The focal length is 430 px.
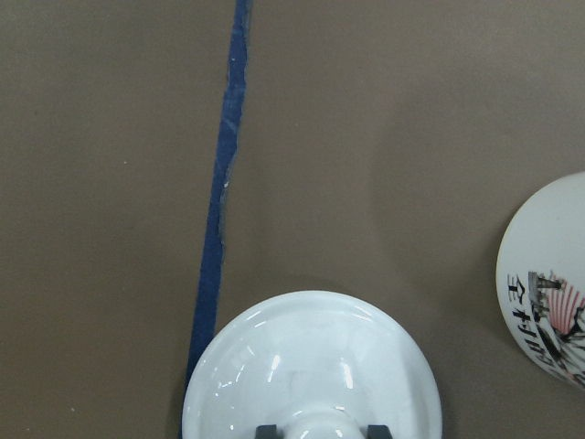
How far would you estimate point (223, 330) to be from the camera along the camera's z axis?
178mm

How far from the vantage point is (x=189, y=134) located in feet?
0.630

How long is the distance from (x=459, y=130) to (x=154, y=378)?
0.583ft

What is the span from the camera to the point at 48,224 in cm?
18.7

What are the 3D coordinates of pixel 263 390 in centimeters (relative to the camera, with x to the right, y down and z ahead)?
(-1.2, 6.8, 17.2)

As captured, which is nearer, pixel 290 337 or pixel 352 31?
pixel 290 337

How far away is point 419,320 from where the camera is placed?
7.59 inches

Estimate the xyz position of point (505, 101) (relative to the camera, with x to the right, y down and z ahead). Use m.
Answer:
(0.100, -0.057, 0.201)

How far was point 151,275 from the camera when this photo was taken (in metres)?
0.188

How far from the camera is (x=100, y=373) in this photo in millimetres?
184

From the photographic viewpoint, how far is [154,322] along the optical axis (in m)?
0.187

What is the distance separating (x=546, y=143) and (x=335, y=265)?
0.116 m

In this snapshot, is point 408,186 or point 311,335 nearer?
point 311,335

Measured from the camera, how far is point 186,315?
18.8 cm

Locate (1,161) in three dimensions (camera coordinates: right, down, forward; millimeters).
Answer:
(-129, -27, 187)

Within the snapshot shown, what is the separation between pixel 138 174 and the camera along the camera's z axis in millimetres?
190

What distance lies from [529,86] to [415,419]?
160 millimetres

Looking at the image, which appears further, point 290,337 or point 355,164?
point 355,164

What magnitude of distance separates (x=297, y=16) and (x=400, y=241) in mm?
115

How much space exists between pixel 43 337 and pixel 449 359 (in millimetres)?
180

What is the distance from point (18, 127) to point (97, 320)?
9.3cm
